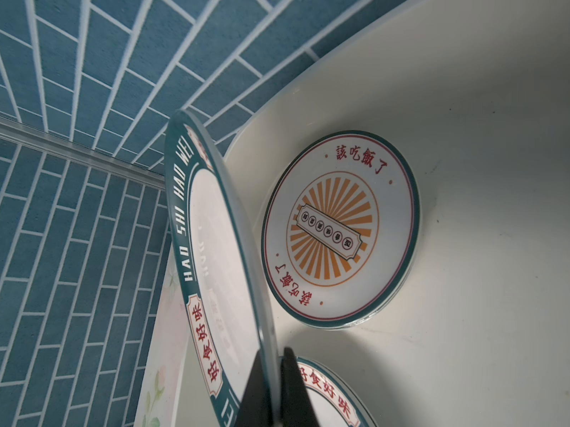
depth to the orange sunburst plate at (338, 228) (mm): 238
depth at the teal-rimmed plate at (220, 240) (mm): 153
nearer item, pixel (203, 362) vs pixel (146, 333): pixel (203, 362)
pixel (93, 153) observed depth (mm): 553
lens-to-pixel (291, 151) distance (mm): 294
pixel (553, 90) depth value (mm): 170
